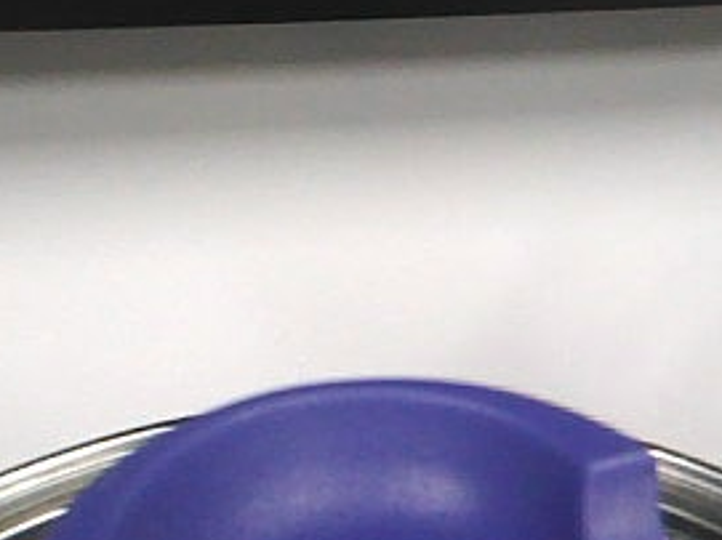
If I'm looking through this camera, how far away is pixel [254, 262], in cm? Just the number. 41.8
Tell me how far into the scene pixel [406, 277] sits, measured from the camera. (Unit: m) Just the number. 0.432
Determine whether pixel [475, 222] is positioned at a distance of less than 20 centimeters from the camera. nope
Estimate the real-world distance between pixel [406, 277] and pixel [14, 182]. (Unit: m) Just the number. 0.127
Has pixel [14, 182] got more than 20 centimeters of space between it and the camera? yep
